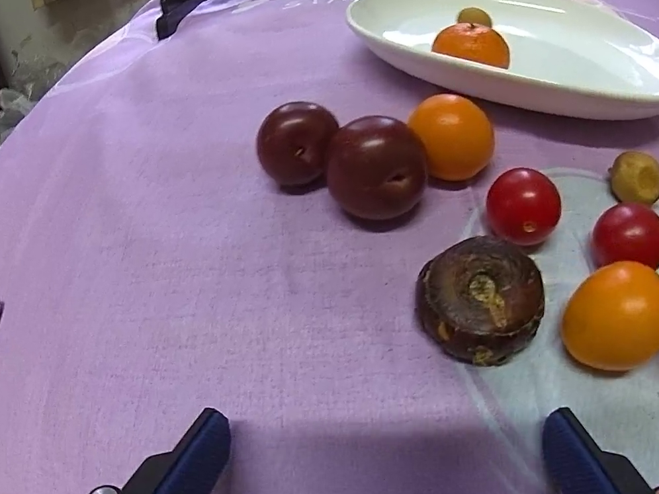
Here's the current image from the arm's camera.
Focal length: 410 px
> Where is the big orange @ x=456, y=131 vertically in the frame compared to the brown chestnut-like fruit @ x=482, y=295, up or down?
Up
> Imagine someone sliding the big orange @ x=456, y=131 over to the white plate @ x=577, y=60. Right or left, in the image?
Right
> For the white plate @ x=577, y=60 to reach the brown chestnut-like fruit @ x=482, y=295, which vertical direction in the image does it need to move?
Down
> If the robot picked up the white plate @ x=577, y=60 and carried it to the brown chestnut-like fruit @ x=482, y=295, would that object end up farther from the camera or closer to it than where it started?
Closer
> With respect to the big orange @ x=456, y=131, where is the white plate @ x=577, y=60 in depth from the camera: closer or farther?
Farther
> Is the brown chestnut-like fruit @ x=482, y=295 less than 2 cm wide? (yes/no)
No
